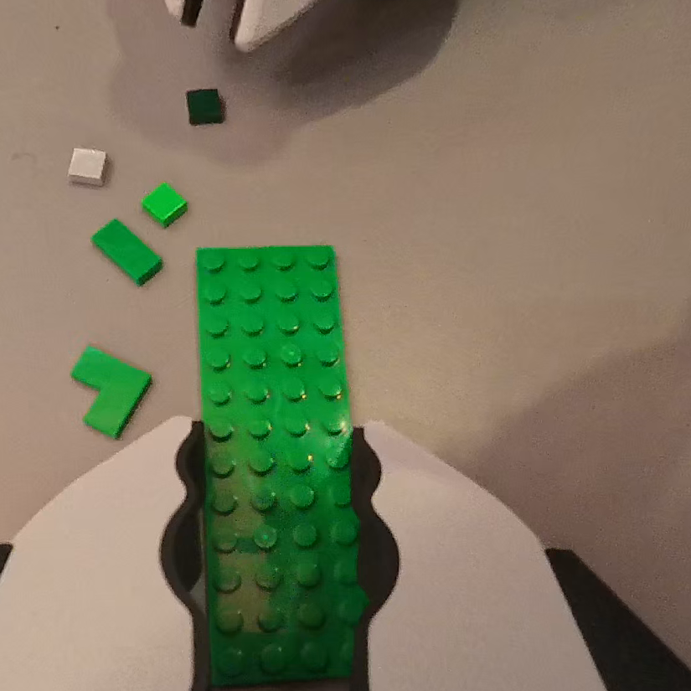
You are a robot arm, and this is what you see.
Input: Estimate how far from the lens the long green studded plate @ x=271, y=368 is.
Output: Its depth is about 150 mm.
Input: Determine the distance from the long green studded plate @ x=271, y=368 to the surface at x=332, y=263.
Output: It comes to 30 mm.
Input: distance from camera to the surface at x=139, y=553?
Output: Approximately 86 mm.
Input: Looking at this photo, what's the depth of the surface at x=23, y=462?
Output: The depth is 135 mm.
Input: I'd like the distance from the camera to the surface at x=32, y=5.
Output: Roughly 191 mm from the viewpoint.
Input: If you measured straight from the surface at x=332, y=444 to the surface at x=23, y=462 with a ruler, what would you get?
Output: Just about 66 mm.
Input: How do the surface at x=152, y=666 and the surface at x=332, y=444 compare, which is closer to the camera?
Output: Closer: the surface at x=152, y=666
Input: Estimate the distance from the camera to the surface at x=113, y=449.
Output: That's 139 mm.
